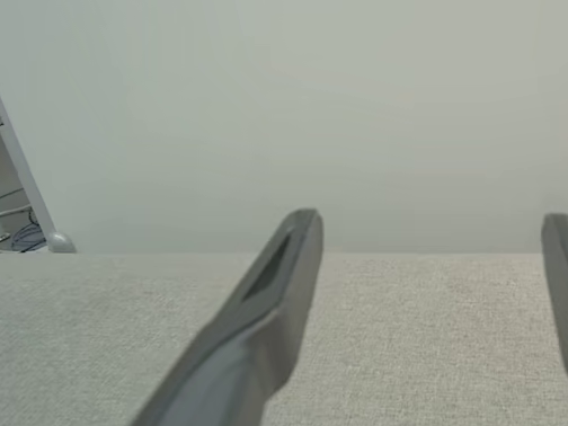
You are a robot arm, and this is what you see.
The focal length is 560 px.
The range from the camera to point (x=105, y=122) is 0.813 m.
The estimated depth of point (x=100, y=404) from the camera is 0.376 m.
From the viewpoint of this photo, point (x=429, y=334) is 0.362 m away.
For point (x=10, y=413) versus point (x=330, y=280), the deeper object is point (x=330, y=280).
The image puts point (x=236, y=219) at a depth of 0.812 m.
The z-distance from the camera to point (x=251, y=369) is 0.082 m.
